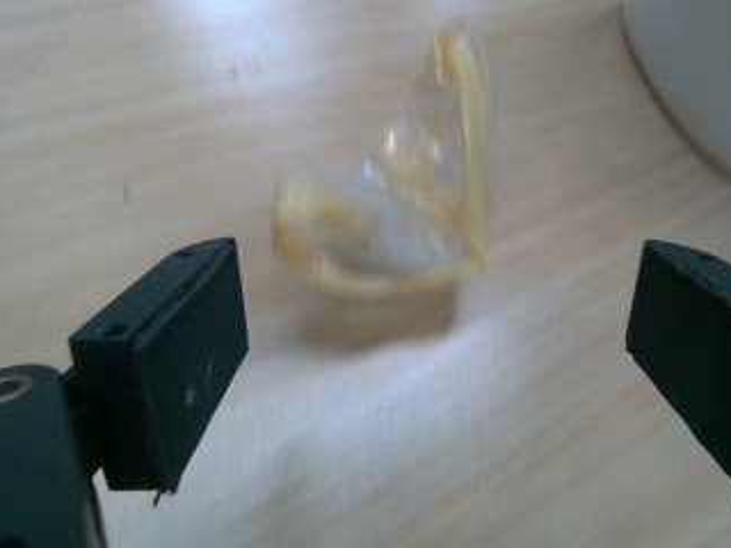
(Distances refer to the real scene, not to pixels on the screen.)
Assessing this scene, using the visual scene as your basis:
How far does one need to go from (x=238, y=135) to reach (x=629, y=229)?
0.538 feet

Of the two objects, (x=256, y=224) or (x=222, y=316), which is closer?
(x=222, y=316)

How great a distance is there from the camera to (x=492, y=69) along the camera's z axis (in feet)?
0.79

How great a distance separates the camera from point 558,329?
168 millimetres

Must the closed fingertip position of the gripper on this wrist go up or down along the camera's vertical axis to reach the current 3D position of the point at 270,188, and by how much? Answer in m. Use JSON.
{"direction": "up", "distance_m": 0.041}

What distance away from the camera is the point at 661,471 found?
144 mm

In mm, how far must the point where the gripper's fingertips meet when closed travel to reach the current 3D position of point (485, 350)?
58

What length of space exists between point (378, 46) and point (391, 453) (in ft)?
0.63

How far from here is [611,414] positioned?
6.02 inches

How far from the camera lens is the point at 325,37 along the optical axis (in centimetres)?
24.6

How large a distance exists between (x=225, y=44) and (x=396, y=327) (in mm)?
165

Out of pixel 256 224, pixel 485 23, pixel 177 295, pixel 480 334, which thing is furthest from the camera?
pixel 485 23

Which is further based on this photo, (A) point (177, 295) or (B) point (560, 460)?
(B) point (560, 460)

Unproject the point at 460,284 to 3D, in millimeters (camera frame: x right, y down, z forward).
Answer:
(34, 4, 176)

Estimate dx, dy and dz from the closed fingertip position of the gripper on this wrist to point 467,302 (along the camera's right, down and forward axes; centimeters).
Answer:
(1.7, 0.3, 6.0)

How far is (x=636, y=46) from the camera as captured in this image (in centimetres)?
25.0

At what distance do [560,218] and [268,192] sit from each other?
0.12 meters

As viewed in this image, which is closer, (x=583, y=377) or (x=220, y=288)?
(x=220, y=288)

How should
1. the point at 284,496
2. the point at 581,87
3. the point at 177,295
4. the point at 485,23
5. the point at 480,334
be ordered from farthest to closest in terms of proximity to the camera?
the point at 485,23 → the point at 581,87 → the point at 480,334 → the point at 284,496 → the point at 177,295

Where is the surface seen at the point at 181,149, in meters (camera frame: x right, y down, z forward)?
(-0.073, -0.050, 0.204)

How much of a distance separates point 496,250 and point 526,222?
1.9 cm

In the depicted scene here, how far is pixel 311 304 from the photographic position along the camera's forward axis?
6.72 inches

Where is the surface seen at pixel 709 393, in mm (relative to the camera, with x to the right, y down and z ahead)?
(52, 18, 70)

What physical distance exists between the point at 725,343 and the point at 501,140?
163 mm

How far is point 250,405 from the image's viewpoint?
153 mm

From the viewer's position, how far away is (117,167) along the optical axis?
7.81 inches

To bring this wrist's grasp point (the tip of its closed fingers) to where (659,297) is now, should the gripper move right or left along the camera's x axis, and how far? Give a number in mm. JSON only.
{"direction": "right", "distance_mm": 32}
